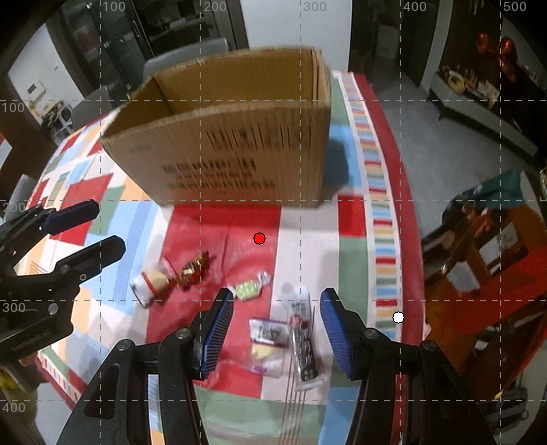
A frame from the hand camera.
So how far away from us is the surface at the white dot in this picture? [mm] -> Depth: 197 mm.
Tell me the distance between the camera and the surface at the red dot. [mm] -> 252 mm or so.
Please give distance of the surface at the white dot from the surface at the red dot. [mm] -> Approximately 190 mm.
